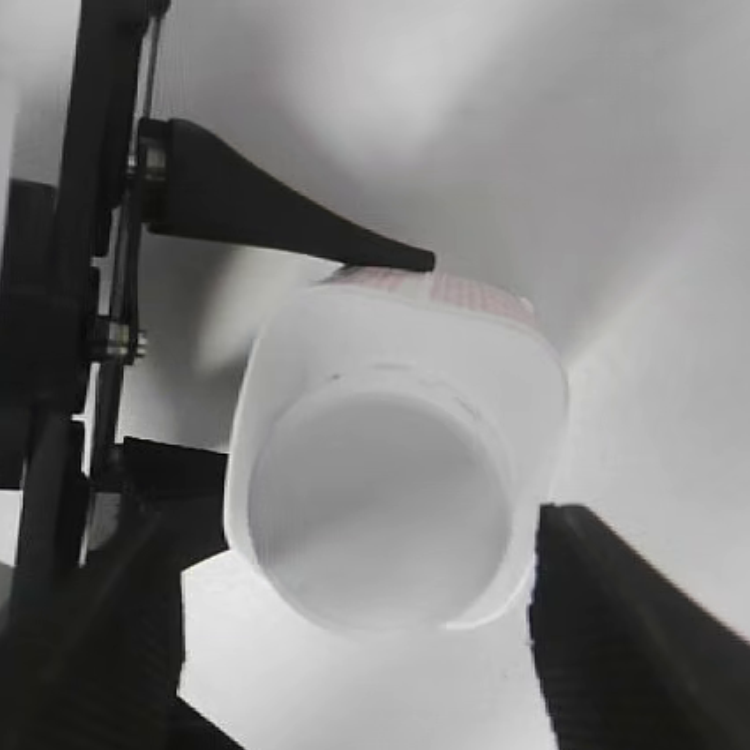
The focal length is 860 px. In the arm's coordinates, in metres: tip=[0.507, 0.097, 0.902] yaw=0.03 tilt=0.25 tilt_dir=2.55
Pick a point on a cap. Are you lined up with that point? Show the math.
Cap: pixel (389, 505)
Where the gripper would land: (362, 563)
Error right in the image: about 0.003 m
Error up in the image: about 0.008 m
Image right, in the arm's axes = (cos(yaw), sin(yaw)) = (cos(0.03), sin(0.03)) = (1.000, 0.030)
Image up, in the arm's axes = (-sin(yaw), cos(yaw)) = (-0.030, 1.000)
Move = error right * image right + error up * image up = 0.003 * (1.000, 0.030) + 0.008 * (-0.030, 1.000) = (0.003, 0.008) m
Goal = tip + move = (0.507, 0.097) + (0.003, 0.008) = (0.510, 0.105) m
Distance to move = sqrt(0.003^2 + 0.008^2) = 0.009 m
Lined up (within 0.02 m)? 0.009 < 0.02, so yes
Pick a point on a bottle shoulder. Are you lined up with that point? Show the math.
Bottle shoulder: pixel (503, 371)
Where the gripper would land: (362, 563)
Error right in the image: about 0.019 m
Error up in the image: about 0.021 m
Image right, in the arm's axes = (cos(yaw), sin(yaw)) = (cos(0.03), sin(0.03)) = (1.000, 0.030)
Image up, in the arm's axes = (-sin(yaw), cos(yaw)) = (-0.030, 1.000)
Move = error right * image right + error up * image up = 0.019 * (1.000, 0.030) + 0.021 * (-0.030, 1.000) = (0.018, 0.022) m
Goal = tip + move = (0.507, 0.097) + (0.018, 0.022) = (0.525, 0.119) m
Distance to move = sqrt(0.018^2 + 0.022^2) = 0.028 m
Lined up (within 0.02 m)? 0.028 >= 0.02, so no
